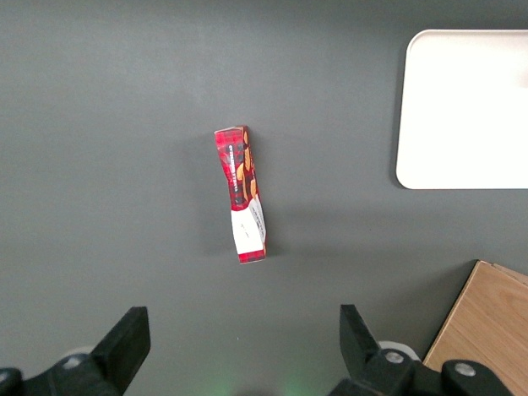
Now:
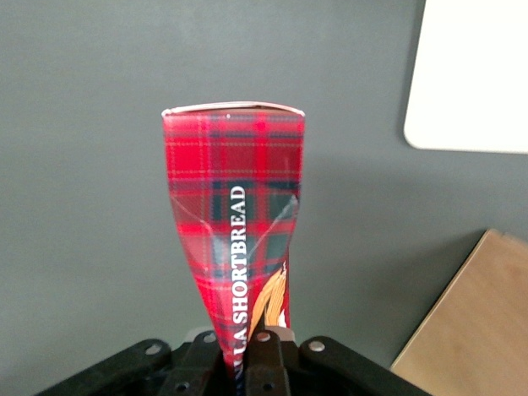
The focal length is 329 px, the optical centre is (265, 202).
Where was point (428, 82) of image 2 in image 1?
[413, 132]
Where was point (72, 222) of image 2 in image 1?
[87, 273]
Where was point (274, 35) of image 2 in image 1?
[278, 98]
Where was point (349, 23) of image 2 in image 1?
[342, 86]
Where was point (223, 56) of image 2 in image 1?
[233, 116]
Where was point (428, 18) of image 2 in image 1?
[408, 80]
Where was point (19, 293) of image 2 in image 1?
[28, 348]
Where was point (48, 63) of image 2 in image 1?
[73, 127]
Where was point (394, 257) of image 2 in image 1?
[396, 290]
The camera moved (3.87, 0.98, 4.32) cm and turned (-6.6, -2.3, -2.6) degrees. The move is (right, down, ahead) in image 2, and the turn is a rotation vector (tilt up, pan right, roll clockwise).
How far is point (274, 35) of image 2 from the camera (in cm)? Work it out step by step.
In image 1: (278, 98)
Lens distortion: small
With the camera's turn undone = (278, 98) rotated by (6.6, 2.3, 2.6) degrees = (298, 55)
Disparity in x = 298 - 274 = 24 px
Pixels from centre = 298 - 265 = 33 px
Depth = (focal length * move right - pixels from centre * move ahead) / disparity = (329 * 3.87 - 33 * 4.32) / 24 = (1273.23 - 142.56) / 24 = 1130.67 / 24 = 47.1 cm
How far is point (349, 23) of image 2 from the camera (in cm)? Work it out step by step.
In image 1: (342, 86)
Lens distortion: small
With the camera's turn undone = (342, 86) rotated by (6.6, 2.3, 2.6) degrees = (367, 44)
Disparity in y = 44 - 23 = 21 px
Pixels from centre = 44 - 202 = -158 px
Depth = (focal length * move down - pixels from centre * move ahead) / disparity = (329 * 0.98 - (-158) * 4.32) / 21 = (322.42 - (-682.56)) / 21 = 1004.98 / 21 = 47.9 cm
